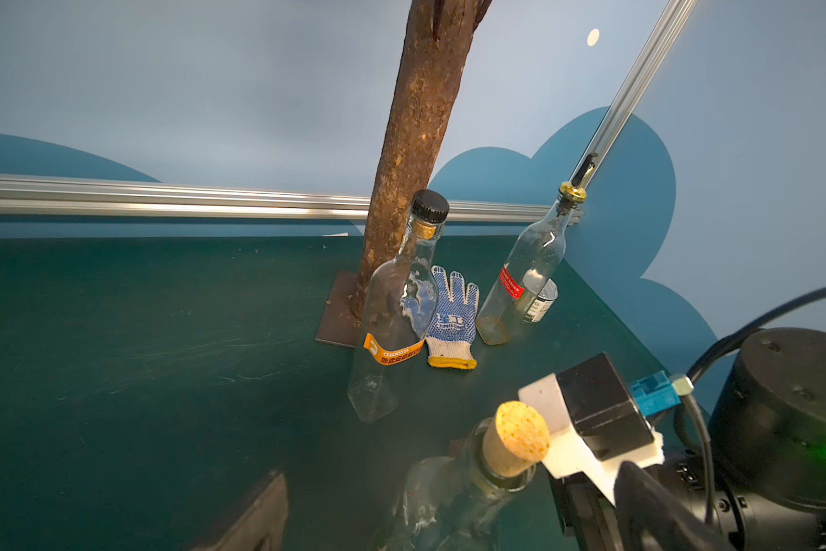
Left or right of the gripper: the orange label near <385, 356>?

Left

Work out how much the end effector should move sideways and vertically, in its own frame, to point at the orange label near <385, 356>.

Left by 6 centimeters, then down by 11 centimeters

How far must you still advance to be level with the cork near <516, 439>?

3 centimeters

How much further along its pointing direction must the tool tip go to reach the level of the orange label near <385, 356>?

18 centimeters

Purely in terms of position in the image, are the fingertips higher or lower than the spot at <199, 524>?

Higher

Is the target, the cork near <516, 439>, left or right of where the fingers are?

Right

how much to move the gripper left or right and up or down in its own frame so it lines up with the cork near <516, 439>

Right by 3 centimeters, then down by 3 centimeters

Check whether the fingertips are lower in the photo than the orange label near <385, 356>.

Yes

